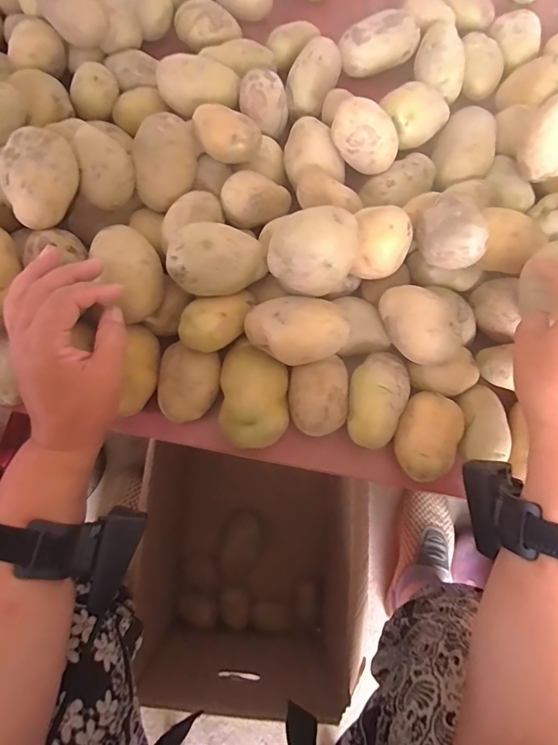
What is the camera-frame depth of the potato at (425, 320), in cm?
37.5
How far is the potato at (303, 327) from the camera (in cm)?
36.8
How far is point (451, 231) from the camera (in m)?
0.341
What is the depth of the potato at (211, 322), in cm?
37.6
